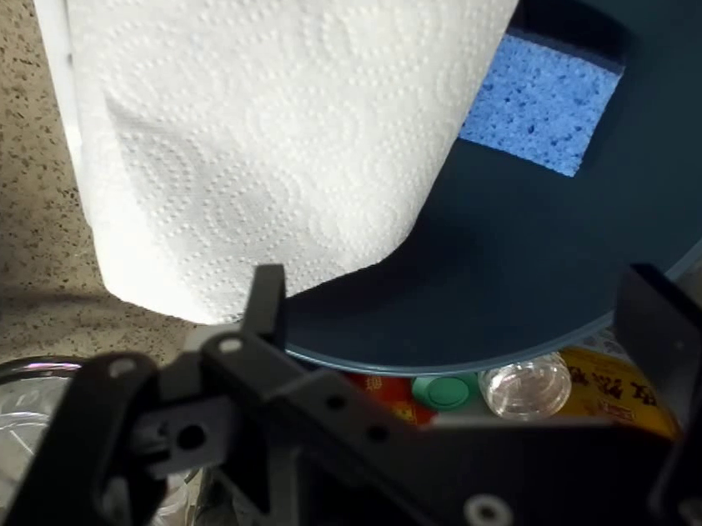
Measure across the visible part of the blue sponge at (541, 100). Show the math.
Real span ≈ 6.1 cm
Endpoints: (520, 157), (561, 47)
Apparent span = √((561 - 520)² + (157 - 47)²) = 117 px
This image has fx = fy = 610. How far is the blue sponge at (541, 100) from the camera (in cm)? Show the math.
Distance from the camera = focal length · real span / apparent span = 610 · 6.1 / 117 = 31.8 cm
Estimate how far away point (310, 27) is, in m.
0.198
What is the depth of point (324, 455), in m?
0.084
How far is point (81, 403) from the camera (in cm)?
9.7
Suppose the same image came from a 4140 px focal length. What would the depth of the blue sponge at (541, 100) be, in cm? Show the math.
Distance from the camera = focal length · real span / apparent span = 4140 · 6.1 / 117 = 215.8 cm
